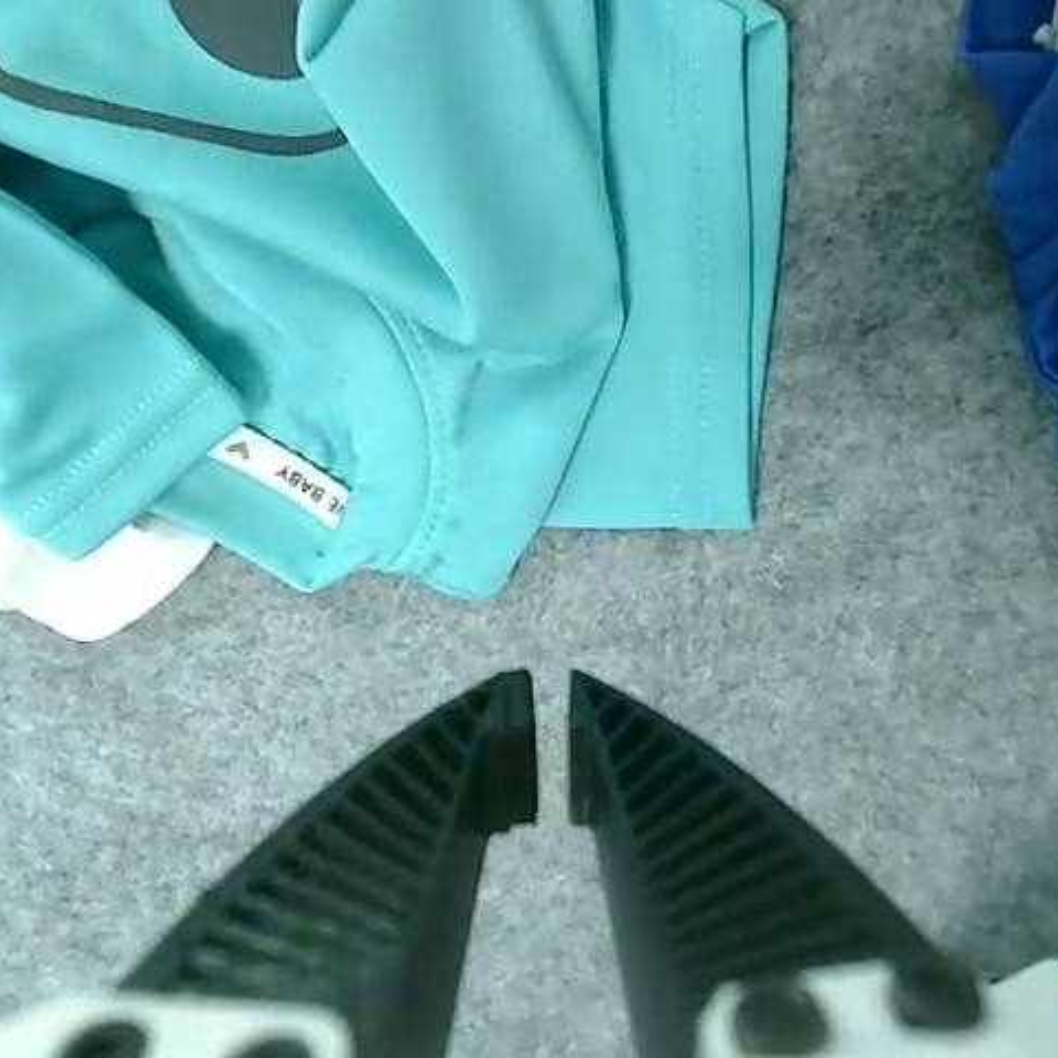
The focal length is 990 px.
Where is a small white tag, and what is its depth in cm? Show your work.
Pixel: (245, 450)
Edge pixels: (226, 439), (343, 508)
Apparent span = √((343 − 226)² + (508 − 439)²) = 136 px
Real span ≈ 3.1 cm
Distance = focal length × real span / apparent span = 990 × 3.1 / 136 = 22.6 cm
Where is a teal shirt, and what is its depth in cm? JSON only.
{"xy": [441, 243], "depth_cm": 19.2}
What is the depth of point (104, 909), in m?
0.28
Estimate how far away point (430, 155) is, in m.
0.19
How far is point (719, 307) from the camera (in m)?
0.22
